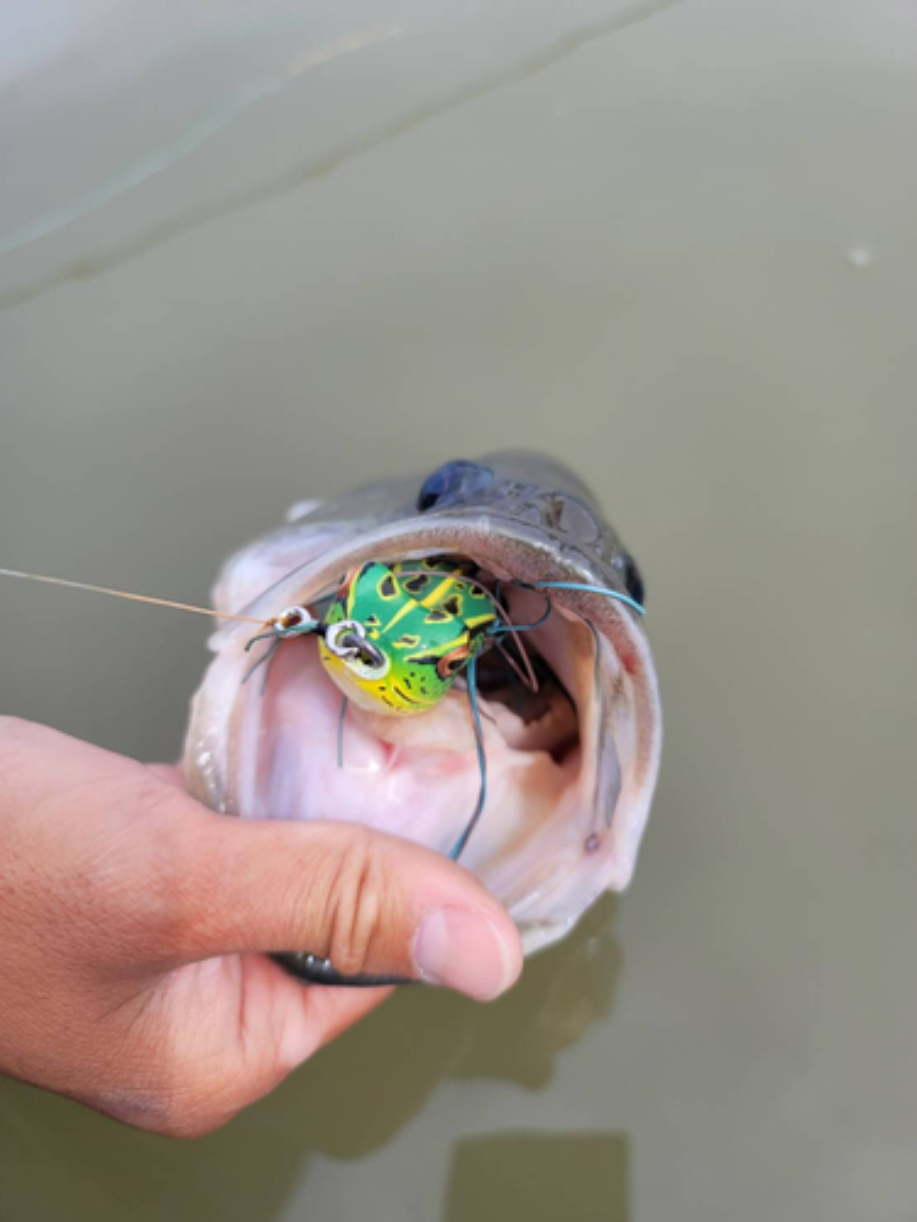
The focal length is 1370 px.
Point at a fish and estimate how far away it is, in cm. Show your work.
Position in the image: (438, 751)
Edge pixels: (213, 604), (659, 761)
Size in the image = √((659 − 213)² + (761 − 604)²) = 473 px
Physical size ≈ 8.0 cm
Depth = focal length × physical size / size in the image = 1370 × 8.0 / 473 = 23.2 cm
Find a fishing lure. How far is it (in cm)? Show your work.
Position in the image: (414, 641)
Edge pixels: (248, 646), (639, 612)
Size in the image = √((639 − 248)² + (646 − 612)²) = 392 px
Physical size ≈ 6.0 cm
Depth = focal length × physical size / size in the image = 1370 × 6.0 / 392 = 21.0 cm
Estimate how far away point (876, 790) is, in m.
0.300
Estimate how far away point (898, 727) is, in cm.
30.7
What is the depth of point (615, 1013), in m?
0.284
